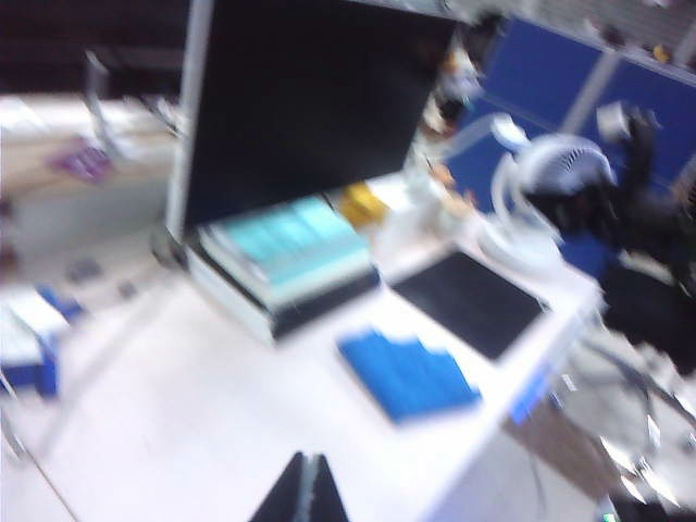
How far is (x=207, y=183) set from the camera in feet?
2.010

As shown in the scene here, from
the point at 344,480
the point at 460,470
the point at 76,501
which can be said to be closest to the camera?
the point at 76,501

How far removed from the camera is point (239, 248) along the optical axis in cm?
77.8

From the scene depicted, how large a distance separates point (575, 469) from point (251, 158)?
1696 millimetres

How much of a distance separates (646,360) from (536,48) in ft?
4.693

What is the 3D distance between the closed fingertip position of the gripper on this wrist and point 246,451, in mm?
567

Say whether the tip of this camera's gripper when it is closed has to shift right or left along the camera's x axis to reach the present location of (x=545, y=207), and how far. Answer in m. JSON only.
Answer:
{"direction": "right", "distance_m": 0.202}

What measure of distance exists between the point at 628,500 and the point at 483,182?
1519mm

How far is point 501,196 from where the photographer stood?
1241 millimetres

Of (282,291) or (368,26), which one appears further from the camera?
(282,291)

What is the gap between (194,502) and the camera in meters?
0.544

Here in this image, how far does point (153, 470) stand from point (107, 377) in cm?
14.9

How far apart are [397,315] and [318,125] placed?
0.390m

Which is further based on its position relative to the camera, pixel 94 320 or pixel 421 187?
pixel 421 187

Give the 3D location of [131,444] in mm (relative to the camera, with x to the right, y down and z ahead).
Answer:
(-263, 211, 577)

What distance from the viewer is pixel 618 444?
193.3cm

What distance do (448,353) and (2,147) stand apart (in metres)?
0.782

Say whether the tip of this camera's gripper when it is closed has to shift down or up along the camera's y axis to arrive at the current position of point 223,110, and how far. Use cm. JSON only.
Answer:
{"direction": "up", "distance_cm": 21.1}

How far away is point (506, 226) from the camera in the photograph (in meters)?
1.249

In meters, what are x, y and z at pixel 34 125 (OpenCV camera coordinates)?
(-0.547, -0.232, 0.838)

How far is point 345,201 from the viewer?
1010mm

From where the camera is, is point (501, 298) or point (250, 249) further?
point (501, 298)

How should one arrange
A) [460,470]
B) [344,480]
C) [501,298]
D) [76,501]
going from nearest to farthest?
[76,501], [344,480], [460,470], [501,298]

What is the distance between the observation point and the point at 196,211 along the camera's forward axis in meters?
0.627

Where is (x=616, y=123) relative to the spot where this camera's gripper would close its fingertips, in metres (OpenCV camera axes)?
(0.247, -0.166, 0.361)

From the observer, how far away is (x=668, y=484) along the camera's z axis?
5.895 feet

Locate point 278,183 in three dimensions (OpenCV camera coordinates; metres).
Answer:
(-0.115, -0.116, 0.721)
